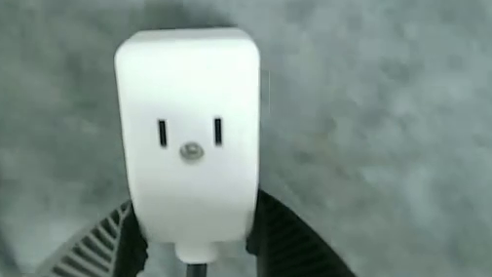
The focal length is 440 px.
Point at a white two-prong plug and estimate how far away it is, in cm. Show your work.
Pixel: (188, 83)
Endpoints: (124, 148), (259, 144)
Size in pixels = √((259 − 124)² + (148 − 144)²) = 135 px
True size ≈ 3.0 cm
Depth = focal length × true size / size in pixels = 440 × 3.0 / 135 = 9.8 cm
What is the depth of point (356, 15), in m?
0.104
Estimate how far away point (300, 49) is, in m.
0.107
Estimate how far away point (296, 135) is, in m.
0.116
